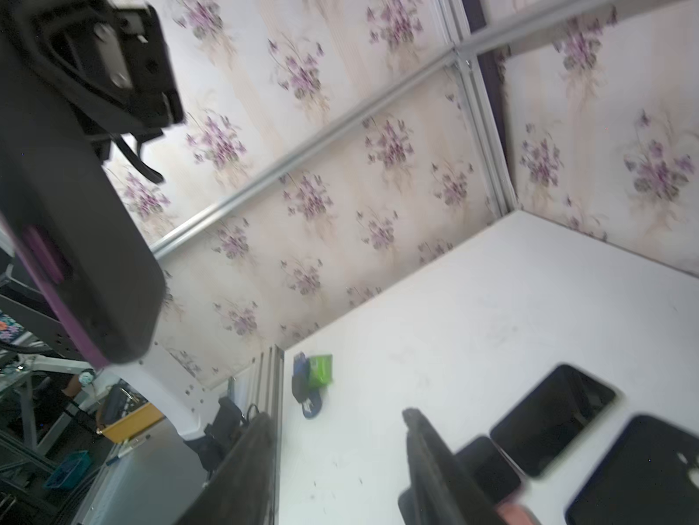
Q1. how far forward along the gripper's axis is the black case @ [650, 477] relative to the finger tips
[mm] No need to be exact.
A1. 112 millimeters

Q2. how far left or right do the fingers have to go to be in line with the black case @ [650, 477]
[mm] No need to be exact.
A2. right by 316 millimeters

